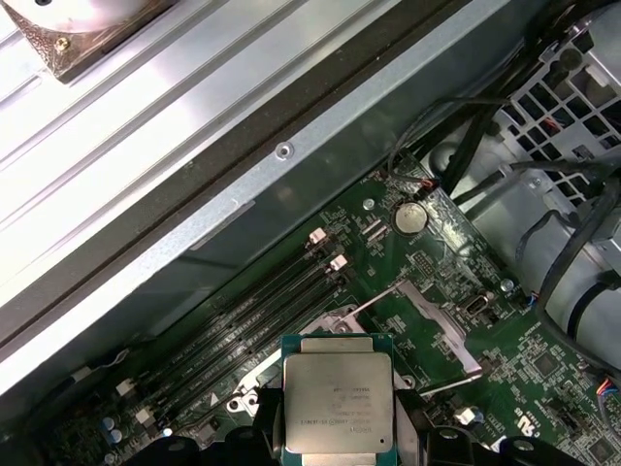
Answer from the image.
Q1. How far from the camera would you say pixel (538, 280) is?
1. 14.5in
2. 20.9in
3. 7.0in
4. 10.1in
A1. 4

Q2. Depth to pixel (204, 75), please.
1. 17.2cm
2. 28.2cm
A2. 2

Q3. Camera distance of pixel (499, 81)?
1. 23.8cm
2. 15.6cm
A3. 1

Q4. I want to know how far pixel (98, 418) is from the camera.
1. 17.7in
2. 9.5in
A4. 2

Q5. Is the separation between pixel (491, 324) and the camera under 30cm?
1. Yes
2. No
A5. 1

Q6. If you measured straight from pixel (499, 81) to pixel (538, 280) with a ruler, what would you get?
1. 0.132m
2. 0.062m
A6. 1

